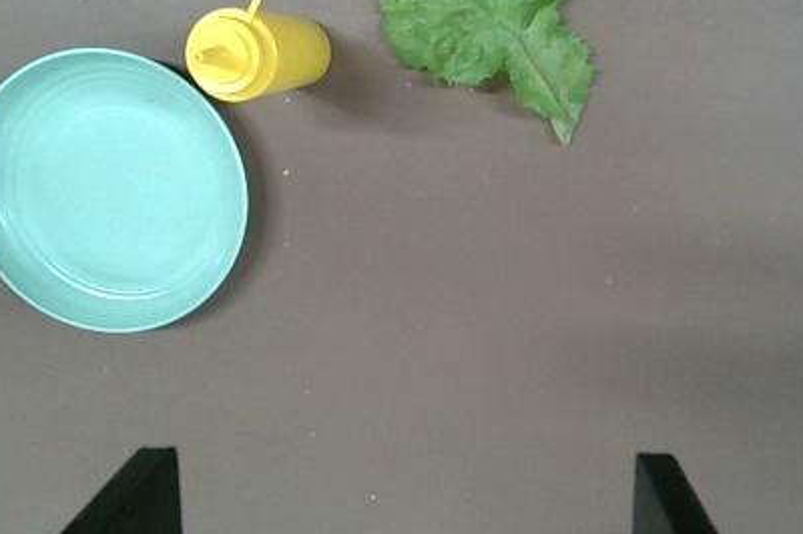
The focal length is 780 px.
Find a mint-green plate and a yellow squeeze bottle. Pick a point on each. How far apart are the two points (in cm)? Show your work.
Mint-green plate: pixel (105, 173), depth ≈ 54.6 cm
Yellow squeeze bottle: pixel (251, 53), depth ≈ 38.8 cm
Gap in the image plane ≈ 15.8 cm
Depth gap = 54.6 − 38.8 = 15.8 cm
Straight-line distance = √(gap in the image plane² + depth gap²) = √(15.8² + 15.8²) = 22.3 cm
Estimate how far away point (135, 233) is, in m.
0.55
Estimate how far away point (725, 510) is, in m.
0.58
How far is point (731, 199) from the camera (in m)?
0.54
